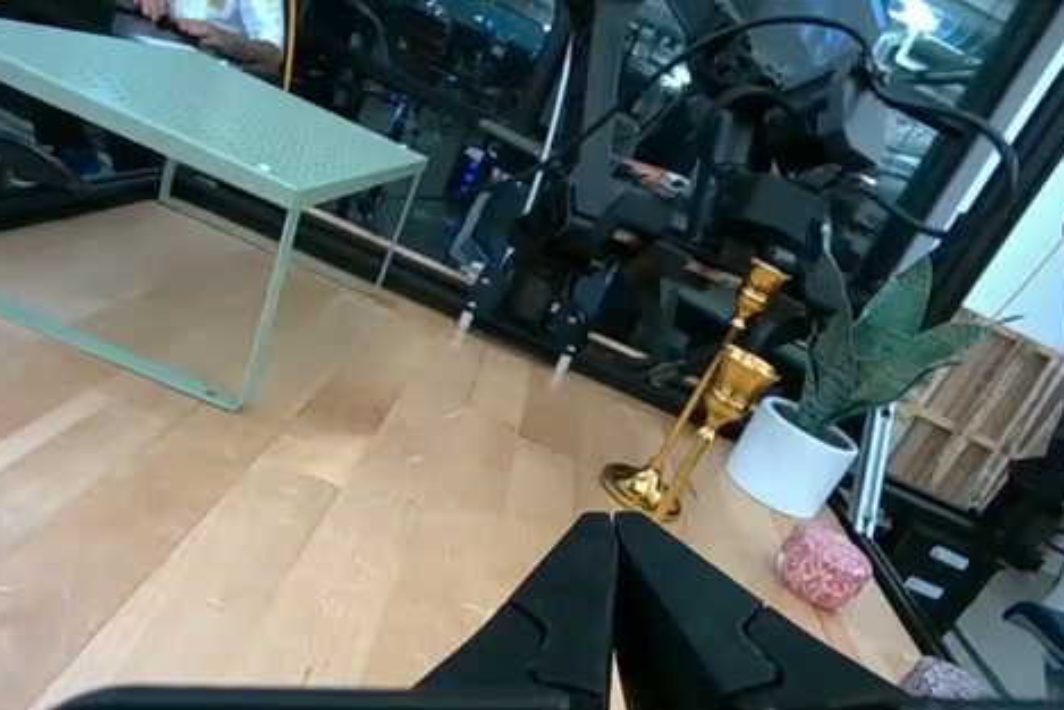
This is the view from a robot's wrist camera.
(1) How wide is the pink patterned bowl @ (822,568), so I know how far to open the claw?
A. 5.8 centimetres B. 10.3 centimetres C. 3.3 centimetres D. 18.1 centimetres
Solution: A
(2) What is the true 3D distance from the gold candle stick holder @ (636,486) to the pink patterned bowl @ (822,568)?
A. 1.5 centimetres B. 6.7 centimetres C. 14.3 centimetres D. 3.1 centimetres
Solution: C
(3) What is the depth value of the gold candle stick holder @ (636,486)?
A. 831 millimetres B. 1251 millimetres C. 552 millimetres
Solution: C
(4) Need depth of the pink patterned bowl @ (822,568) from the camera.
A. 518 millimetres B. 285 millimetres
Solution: A
